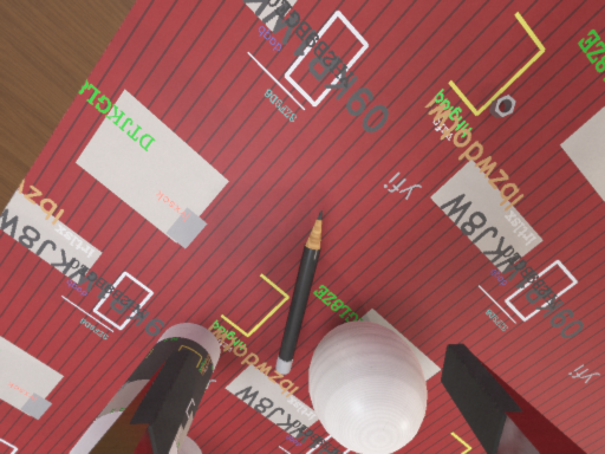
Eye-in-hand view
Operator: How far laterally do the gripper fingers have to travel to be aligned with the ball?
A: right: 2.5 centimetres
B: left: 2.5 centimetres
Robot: A: right: 2.5 centimetres
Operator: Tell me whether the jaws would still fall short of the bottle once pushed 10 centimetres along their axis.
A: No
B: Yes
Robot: A: No
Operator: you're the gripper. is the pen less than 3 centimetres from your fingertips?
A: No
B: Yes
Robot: A: No
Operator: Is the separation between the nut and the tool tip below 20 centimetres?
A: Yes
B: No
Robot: A: Yes
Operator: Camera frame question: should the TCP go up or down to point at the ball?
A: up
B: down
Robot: B: down
